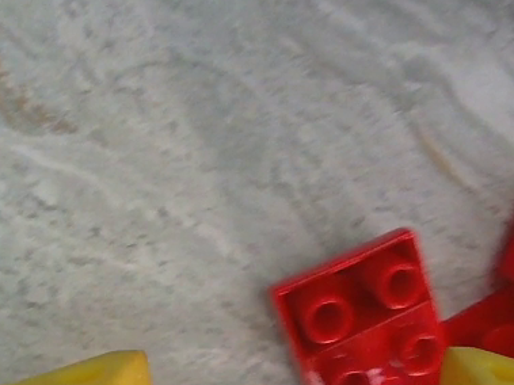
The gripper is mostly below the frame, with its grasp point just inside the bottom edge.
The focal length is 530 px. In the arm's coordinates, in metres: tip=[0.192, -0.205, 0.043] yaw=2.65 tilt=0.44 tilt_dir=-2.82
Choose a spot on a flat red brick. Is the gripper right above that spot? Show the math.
Flat red brick: at (368, 354)
Where the gripper would land: (251, 315)
Error right in the image ≈ 0.019 m
Error up in the image ≈ -0.003 m
Image right, in the arm's axes = (cos(yaw), sin(yaw)) = (cos(2.65), sin(2.65)) = (-0.882, 0.472)
Image up, in the arm's axes = (-sin(yaw), cos(yaw)) = (-0.472, -0.882)
Move = error right × image right + error up × image up = 0.019 × (-0.882, 0.472) + (-0.003) × (-0.472, -0.882) = (-0.015, 0.012) m
Target = tip + move = (0.192, -0.205) + (-0.015, 0.012) = (0.177, -0.193) m
Distance to move = √((-0.015)² + 0.012²) = 0.019 m
Lined up (within 0.02 m)? 0.019 < 0.02, so yes
